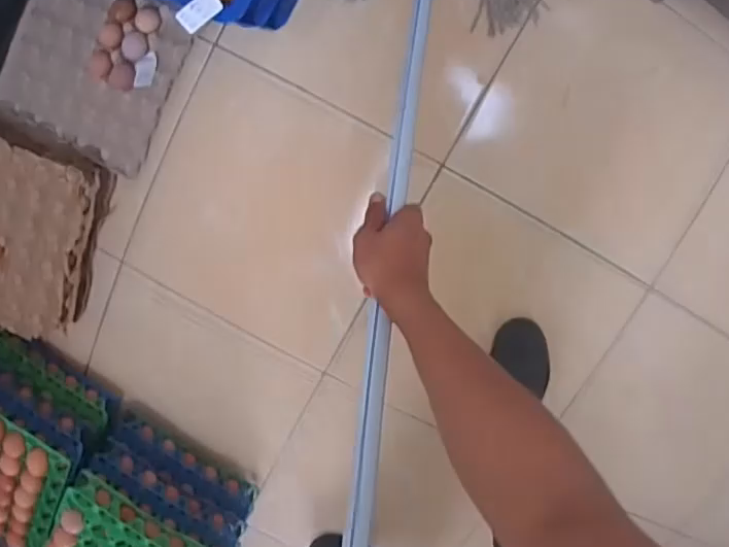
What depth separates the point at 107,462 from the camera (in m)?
0.96

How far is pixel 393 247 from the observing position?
559mm

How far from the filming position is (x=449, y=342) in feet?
1.55

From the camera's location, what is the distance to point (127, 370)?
3.685 feet

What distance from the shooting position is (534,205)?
968 mm

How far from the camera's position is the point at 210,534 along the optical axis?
38.02 inches

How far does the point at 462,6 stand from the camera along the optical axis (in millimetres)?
865

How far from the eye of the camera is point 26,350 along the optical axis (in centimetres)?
104.7

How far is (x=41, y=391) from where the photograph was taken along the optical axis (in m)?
1.03
